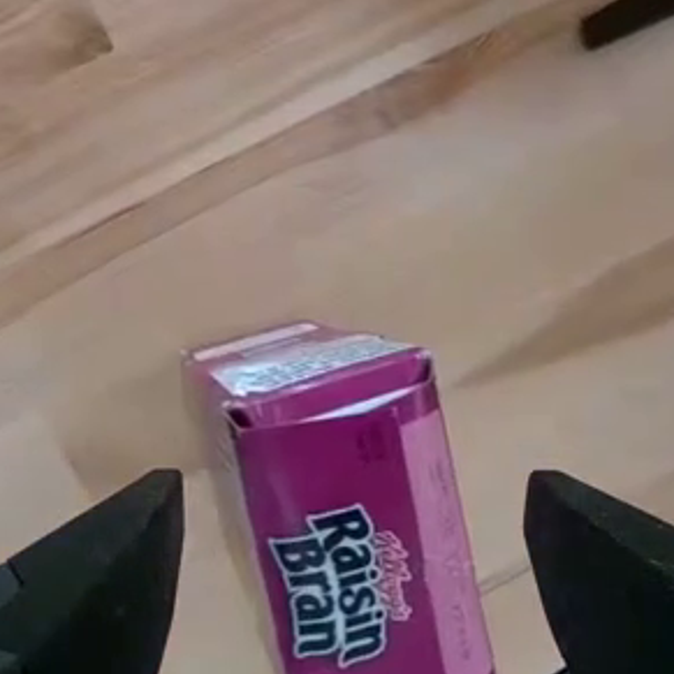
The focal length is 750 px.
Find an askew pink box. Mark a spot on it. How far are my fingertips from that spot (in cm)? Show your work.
Where the fingertips would meet: pixel (366, 508), depth ≈ 11.0 cm
Askew pink box: pixel (320, 406), depth ≈ 14.2 cm
Forward = object depth - fingertip depth = 14.2 - 11.0 = 3.2 cm
Right of the fingertips ≈ -0.6 cm
Down from the fingertips ≈ -1.4 cm
Total distance = sqrt(forward^2 + right^2 + down^2) = sqrt(3.2^2 + (-0.6)^2 + (-1.4)^2) = 3.5 cm
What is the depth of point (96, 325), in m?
0.25
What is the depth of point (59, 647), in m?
0.06
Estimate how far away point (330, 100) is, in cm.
25.4
